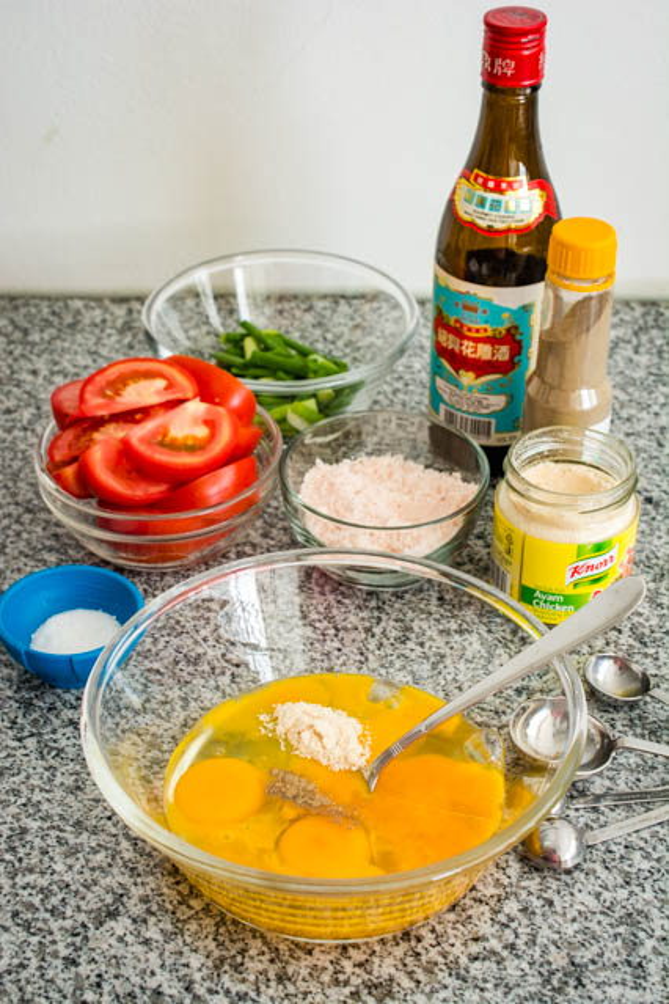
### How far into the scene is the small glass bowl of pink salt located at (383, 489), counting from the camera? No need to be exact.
That's 101 cm.

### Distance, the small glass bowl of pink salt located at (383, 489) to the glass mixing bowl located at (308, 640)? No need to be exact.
Close to 11 cm.

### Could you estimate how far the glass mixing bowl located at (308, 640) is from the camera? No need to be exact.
Roughly 94 cm from the viewpoint.

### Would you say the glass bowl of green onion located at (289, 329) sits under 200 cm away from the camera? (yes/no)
Yes.

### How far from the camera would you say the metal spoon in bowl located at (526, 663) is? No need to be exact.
I'd say 83 cm.

